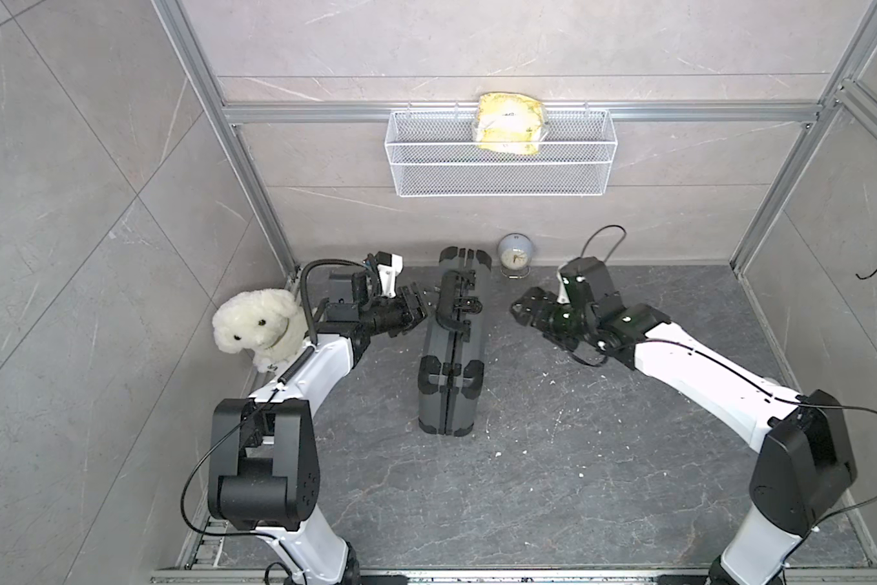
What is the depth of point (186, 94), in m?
0.86
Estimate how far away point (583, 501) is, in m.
0.86
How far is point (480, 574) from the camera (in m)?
0.79
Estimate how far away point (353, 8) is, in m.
0.81
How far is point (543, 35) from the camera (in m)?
0.84
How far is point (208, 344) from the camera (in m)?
0.90
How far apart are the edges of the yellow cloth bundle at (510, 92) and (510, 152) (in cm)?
10.6
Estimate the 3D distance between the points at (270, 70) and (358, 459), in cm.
75.7
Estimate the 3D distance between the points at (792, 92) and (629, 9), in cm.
38.6
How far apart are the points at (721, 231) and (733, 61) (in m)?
0.44
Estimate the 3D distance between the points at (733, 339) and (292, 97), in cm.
108.4
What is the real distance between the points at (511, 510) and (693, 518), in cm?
32.4
